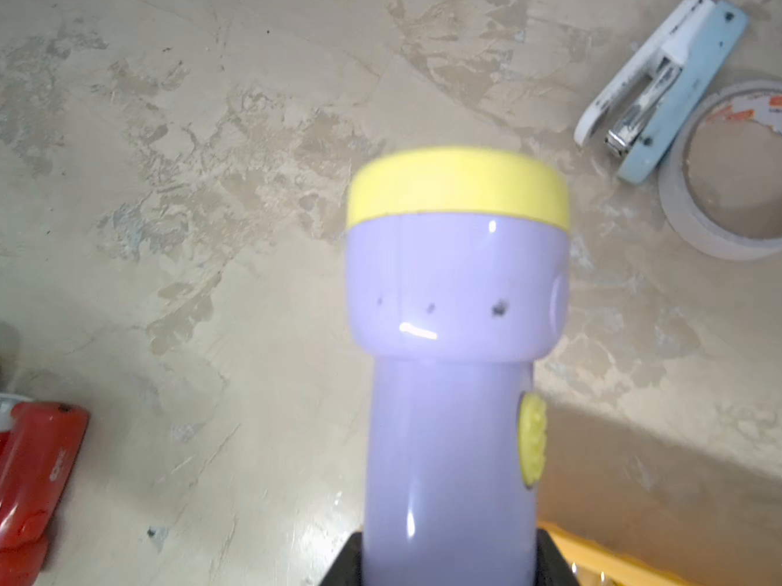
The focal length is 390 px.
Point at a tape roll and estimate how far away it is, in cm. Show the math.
Position in the image: (767, 102)
Edge pixels: (727, 86), (781, 250)
Size in the image = sqrt((781 - 727)^2 + (250 - 86)^2) = 173 px
Actual size ≈ 9.2 cm
Distance = focal length * actual size / size in the image = 390 * 9.2 / 173 = 20.7 cm
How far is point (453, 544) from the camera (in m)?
0.074
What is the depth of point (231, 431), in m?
0.281
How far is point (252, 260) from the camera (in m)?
0.289
